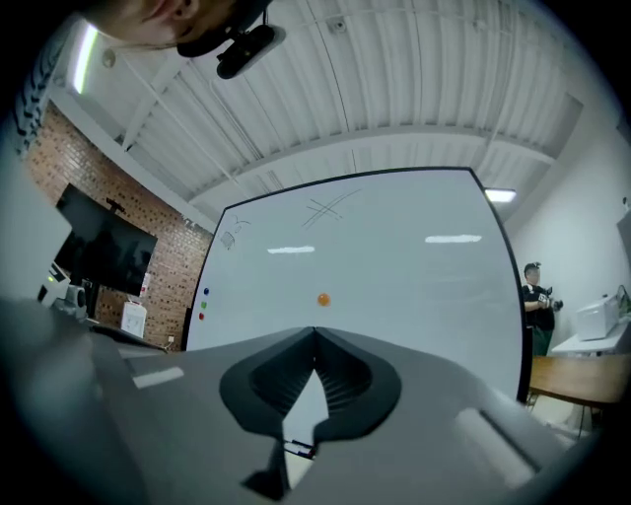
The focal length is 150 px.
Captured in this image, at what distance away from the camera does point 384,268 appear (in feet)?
1.205

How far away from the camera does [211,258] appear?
0.643 meters

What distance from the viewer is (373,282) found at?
36.3 centimetres

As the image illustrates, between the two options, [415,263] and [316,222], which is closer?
[415,263]

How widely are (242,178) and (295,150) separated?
2.904ft

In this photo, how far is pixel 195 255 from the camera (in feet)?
8.177

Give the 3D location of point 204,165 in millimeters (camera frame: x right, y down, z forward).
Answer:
(-1797, -1373, 1867)

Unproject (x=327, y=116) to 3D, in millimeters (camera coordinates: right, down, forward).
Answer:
(126, -1494, 1332)

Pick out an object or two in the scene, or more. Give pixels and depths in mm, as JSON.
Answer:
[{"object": "orange magnet", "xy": [322, 300], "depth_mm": 387}]

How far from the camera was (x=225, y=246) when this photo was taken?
64.0 cm

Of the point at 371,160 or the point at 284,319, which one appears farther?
the point at 371,160

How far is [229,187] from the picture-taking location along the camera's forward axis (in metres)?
2.113

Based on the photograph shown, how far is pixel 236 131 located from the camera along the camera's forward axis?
1.441m

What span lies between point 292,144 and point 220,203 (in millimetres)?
1819

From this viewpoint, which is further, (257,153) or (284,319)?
(257,153)

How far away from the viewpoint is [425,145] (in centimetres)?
142.1

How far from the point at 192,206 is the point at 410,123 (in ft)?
12.859

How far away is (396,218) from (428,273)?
18.5cm
